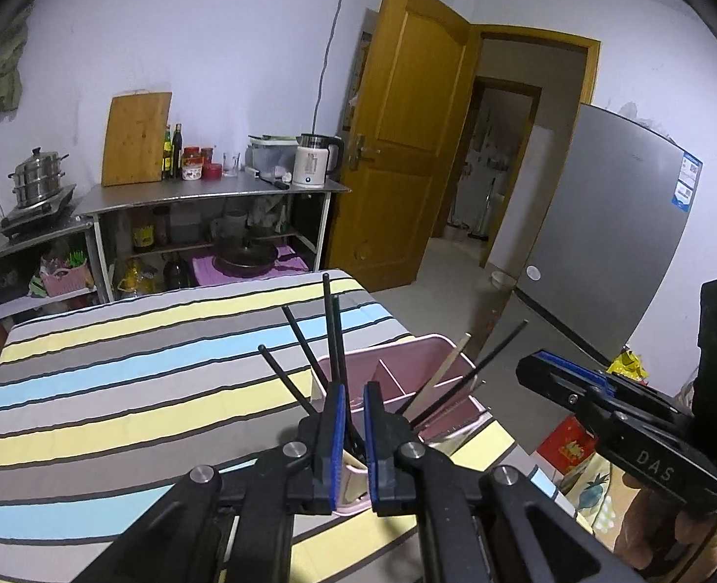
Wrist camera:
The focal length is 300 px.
Comparing how far the spot at (386, 413) and the pink utensil holder at (429, 355) are from the camera, the nearer is the spot at (386, 413).
Comparing the striped tablecloth at (116, 387) and the spot at (422, 511), the smaller distance from the camera belongs to the spot at (422, 511).
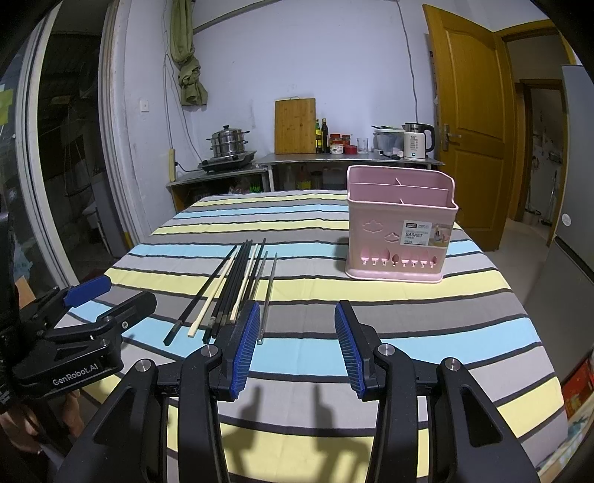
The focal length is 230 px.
Comparing how far the basket at (399, 226) and the spot at (130, 145) are from the camera, the nearer is the basket at (399, 226).
Comparing the spot at (366, 251) and the spot at (207, 110), the smaller distance from the camera belongs to the spot at (366, 251).
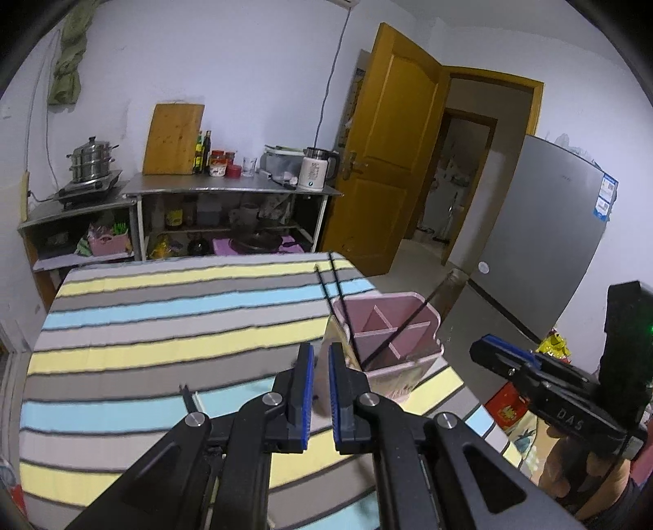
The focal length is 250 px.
Comparing how far the striped tablecloth at (163, 326) and the spot at (258, 300) are from the camera, the nearer is the striped tablecloth at (163, 326).
Comparing the spot at (519, 410) and the spot at (383, 89), the smaller distance from the camera belongs to the spot at (519, 410).
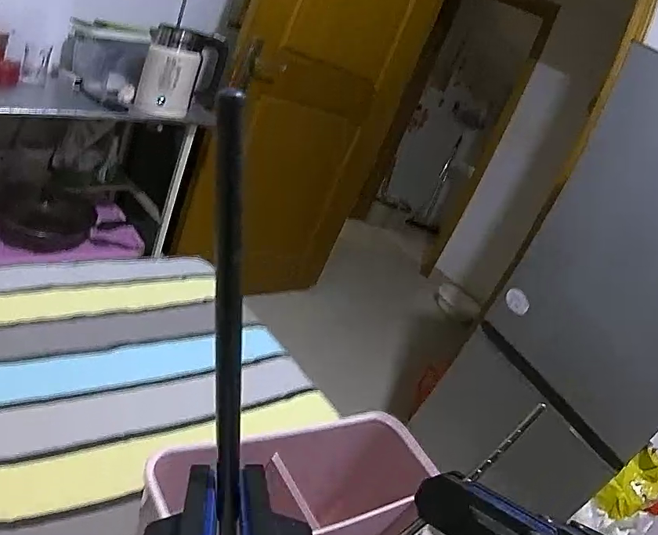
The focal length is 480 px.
Comparing how far the spot at (621, 269) and the spot at (375, 490) are from the camera, the nearer is the spot at (375, 490).
Comparing the spot at (19, 381) and the pink plastic utensil caddy at (362, 473), the smaller distance from the camera belongs to the pink plastic utensil caddy at (362, 473).
